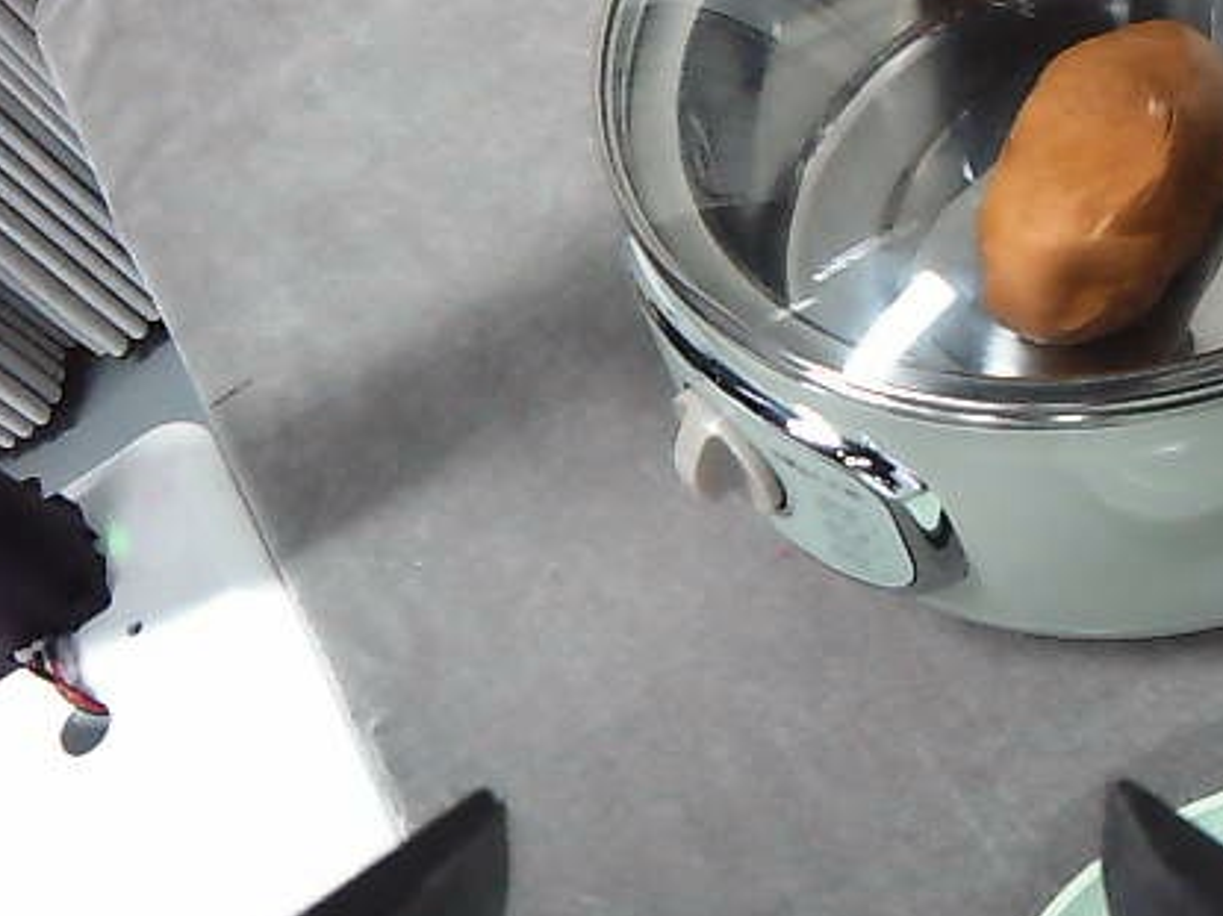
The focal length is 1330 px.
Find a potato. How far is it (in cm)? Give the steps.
Location: (1106, 192)
Opposite edges: (1032, 339), (1187, 29)
Span in pixels = √((1187 - 1032)² + (339 - 29)²) = 347 px
Real span ≈ 8.8 cm
Depth = focal length · real span / span in pixels = 1330 · 8.8 / 347 = 33.7 cm
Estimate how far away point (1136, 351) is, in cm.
36.6
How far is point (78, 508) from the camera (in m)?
0.508
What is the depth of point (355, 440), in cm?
49.0
